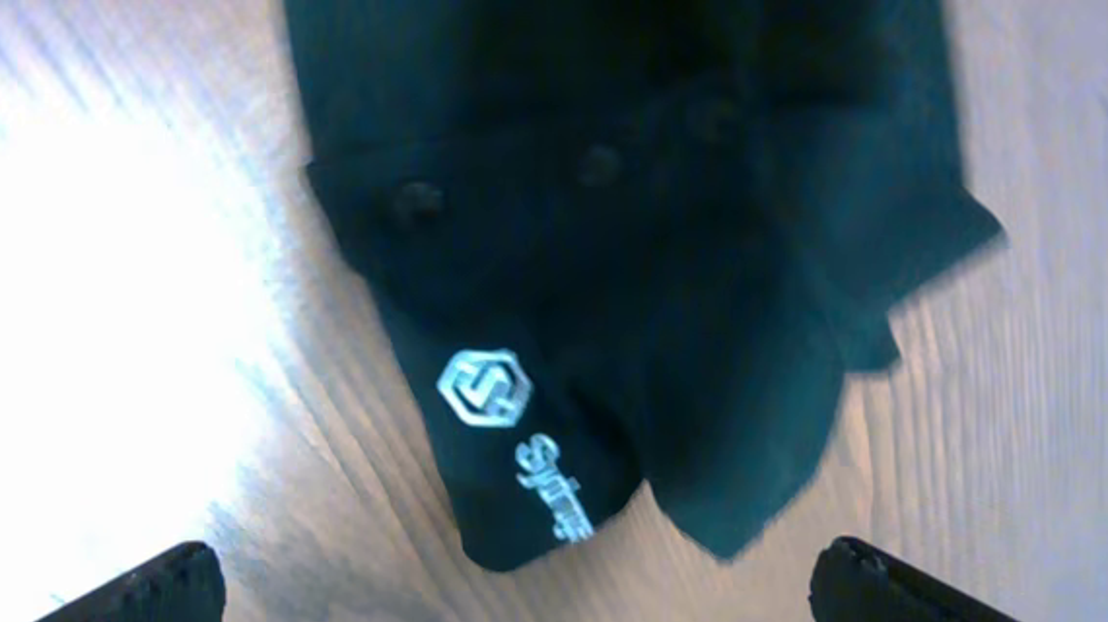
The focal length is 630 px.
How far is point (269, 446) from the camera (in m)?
0.196
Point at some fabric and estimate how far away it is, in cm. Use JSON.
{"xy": [638, 245], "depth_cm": 17.9}
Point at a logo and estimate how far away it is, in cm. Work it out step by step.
Location: (483, 385)
Edge pixels: (438, 388), (531, 388)
Size in the image = 531 - 438 = 93 px
Real size ≈ 2.6 cm
Depth = focal length * real size / size in the image = 630 * 2.6 / 93 = 17.6 cm
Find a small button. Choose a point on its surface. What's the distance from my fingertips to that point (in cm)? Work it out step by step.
Where the fingertips would meet: pixel (513, 573), depth ≈ 9.5 cm
Small button: pixel (418, 197), depth ≈ 16.7 cm
Ahead = object depth - fingertip depth = 16.7 - 9.5 = 7.2 cm
Right of the fingertips ≈ -2.6 cm
Down from the fingertips ≈ -7.4 cm
Total distance = sqrt(ahead^2 + right^2 + down^2) = sqrt(7.2^2 + (-2.6)^2 + (-7.4)^2) = 10.6 cm
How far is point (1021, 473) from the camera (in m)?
0.362
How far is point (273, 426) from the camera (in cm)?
19.5
